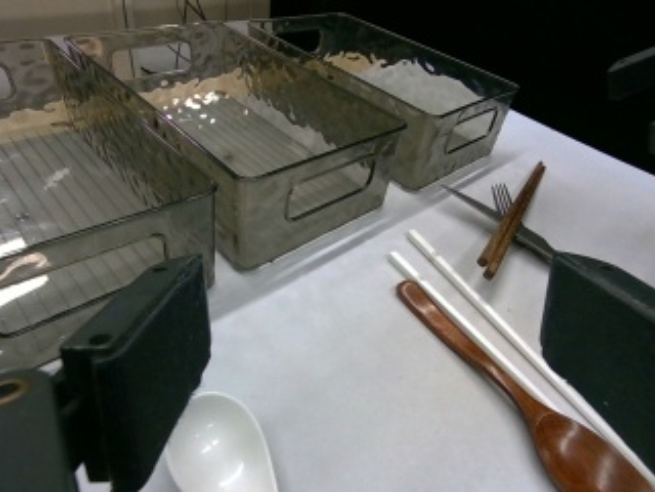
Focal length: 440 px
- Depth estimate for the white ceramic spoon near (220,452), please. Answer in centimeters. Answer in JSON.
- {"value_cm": 20.7}
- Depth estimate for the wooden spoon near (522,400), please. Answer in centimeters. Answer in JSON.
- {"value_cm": 24.2}
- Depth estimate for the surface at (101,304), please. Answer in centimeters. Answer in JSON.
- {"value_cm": 22.9}
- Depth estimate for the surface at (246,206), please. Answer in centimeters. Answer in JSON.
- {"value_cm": 26.4}
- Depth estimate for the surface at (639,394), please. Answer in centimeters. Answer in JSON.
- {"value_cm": 7.2}
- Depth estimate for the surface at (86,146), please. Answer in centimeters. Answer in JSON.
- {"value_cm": 38.5}
